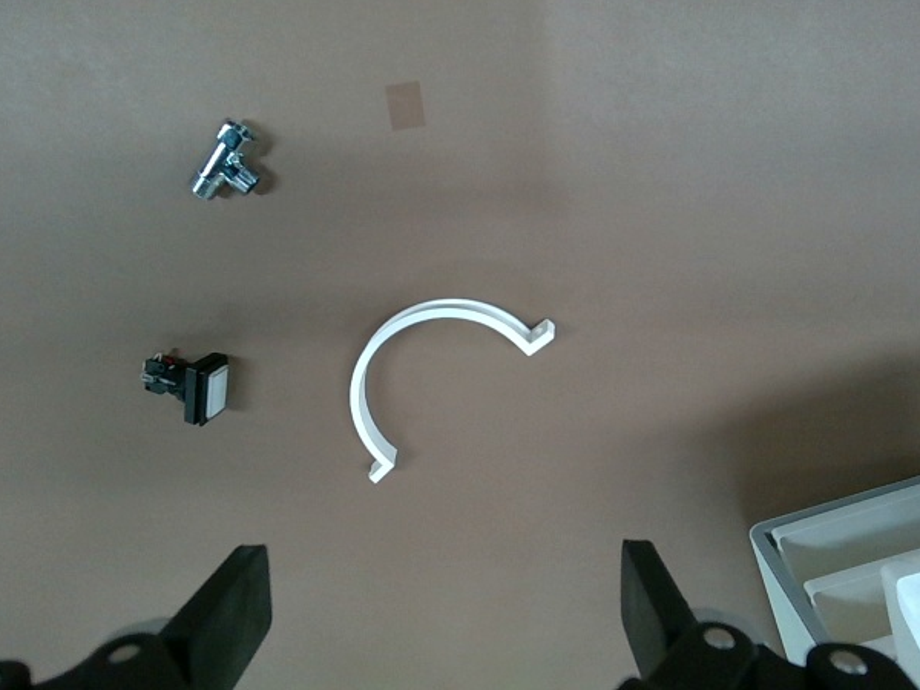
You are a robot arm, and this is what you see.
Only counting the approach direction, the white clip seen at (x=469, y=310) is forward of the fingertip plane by 291 millimeters.
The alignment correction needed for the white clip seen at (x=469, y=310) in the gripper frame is 3 millimeters to the left and 51 millimeters up.
